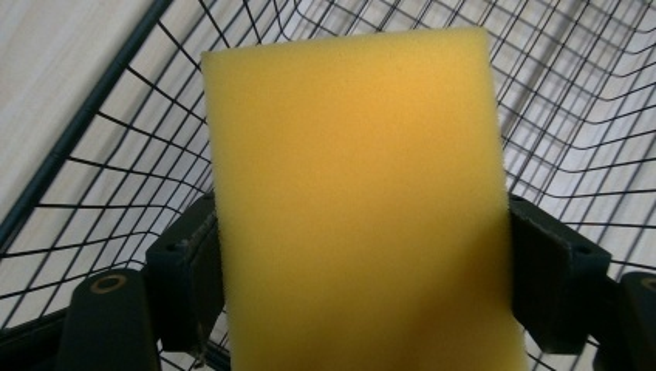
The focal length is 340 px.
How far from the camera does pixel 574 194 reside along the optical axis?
155 mm

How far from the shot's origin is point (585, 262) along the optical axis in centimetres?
6.3

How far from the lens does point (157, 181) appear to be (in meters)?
0.148

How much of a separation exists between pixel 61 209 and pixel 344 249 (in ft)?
0.465

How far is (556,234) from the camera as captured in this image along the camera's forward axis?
0.225 feet

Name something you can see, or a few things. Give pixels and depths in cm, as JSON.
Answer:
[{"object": "yellow sponge", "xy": [356, 201], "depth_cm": 7.3}]

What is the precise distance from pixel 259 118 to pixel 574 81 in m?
0.163

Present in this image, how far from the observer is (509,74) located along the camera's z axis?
0.516 ft

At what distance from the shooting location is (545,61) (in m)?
0.158

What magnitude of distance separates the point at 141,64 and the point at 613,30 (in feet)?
0.735

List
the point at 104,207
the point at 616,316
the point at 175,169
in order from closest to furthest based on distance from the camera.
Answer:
the point at 616,316
the point at 104,207
the point at 175,169

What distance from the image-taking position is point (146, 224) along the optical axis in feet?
0.482

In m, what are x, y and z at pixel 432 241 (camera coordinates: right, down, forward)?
(0.024, 0.013, 0.075)

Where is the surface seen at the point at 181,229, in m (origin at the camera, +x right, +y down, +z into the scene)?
(-0.031, 0.010, 0.073)

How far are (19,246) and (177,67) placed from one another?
0.344ft

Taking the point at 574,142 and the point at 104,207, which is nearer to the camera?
the point at 104,207

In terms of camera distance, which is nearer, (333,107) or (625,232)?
(333,107)

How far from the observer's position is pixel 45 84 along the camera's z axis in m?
0.150
